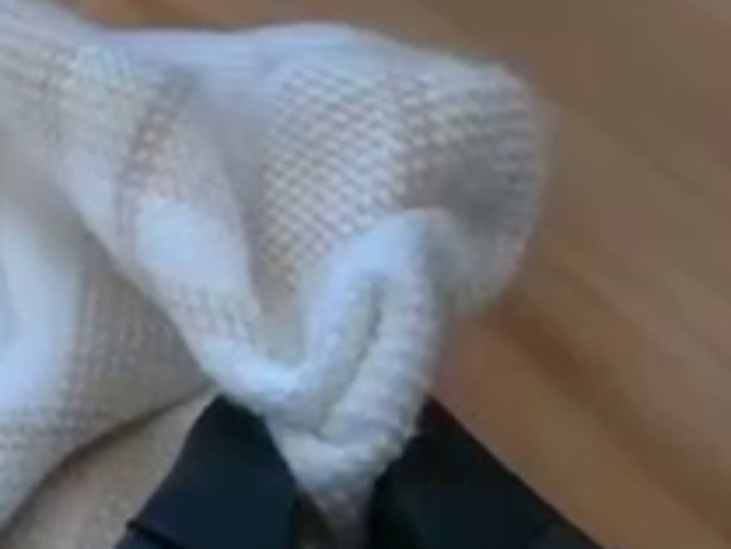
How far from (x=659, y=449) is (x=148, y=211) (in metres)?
0.068

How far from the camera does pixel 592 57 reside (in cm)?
14.9

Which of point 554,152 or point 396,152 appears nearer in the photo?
point 396,152

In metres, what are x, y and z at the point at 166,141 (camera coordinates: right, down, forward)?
(-0.020, -0.013, 0.111)

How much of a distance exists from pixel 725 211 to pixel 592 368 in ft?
0.080

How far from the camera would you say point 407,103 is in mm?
106

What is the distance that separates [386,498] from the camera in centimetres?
8.2

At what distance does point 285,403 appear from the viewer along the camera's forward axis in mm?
93

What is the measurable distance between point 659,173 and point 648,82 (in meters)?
0.012

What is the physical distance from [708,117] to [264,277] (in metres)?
0.067

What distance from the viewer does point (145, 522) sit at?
7.1cm

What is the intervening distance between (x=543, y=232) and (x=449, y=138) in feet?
0.144

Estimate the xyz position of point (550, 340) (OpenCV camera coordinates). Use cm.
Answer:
(2.2, 0.8, 14.5)

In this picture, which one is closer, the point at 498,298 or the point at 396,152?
the point at 396,152

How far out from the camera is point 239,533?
2.78 inches

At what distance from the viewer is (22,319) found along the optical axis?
13.1 cm

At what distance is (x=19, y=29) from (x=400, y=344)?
0.067m

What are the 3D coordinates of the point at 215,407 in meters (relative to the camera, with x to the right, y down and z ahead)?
(-0.013, 0.011, 0.094)

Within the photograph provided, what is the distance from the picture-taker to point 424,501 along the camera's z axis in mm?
78

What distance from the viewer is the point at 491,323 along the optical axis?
14.7 cm
